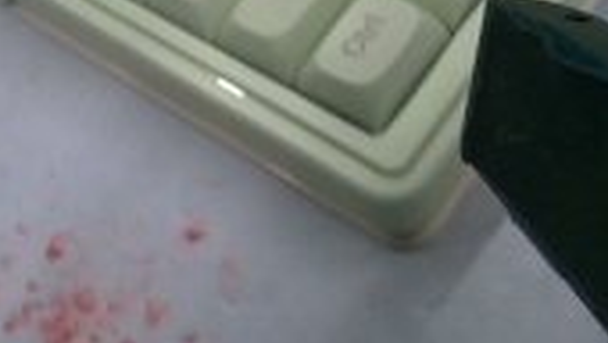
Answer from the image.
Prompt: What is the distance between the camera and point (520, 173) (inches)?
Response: About 4.0 inches.

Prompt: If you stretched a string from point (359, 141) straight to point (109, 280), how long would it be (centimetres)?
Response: It's about 6.2 centimetres.

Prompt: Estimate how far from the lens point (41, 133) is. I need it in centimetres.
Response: Point (41, 133) sits about 17.9 centimetres away.

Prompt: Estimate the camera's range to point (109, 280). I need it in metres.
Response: Close to 0.160 metres.

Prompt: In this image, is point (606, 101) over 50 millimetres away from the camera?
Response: Yes

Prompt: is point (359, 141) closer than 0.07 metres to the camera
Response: No

